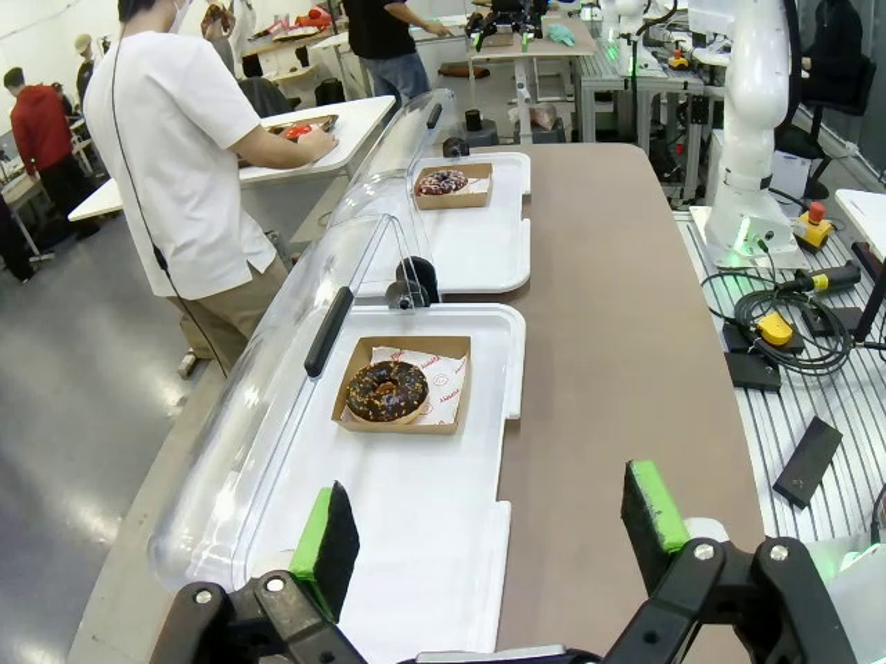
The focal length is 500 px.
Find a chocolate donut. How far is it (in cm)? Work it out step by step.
Position in the image: (389, 390)
Edges: (346, 392), (428, 392)
Size in the image = 428 − 346 = 82 px
Actual size ≈ 9.2 cm
Depth = focal length × actual size ÷ size in the image = 500 × 9.2 ÷ 82 = 56.1 cm
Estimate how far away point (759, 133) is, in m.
0.748
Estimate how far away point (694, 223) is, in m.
1.011
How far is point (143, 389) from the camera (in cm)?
202.2
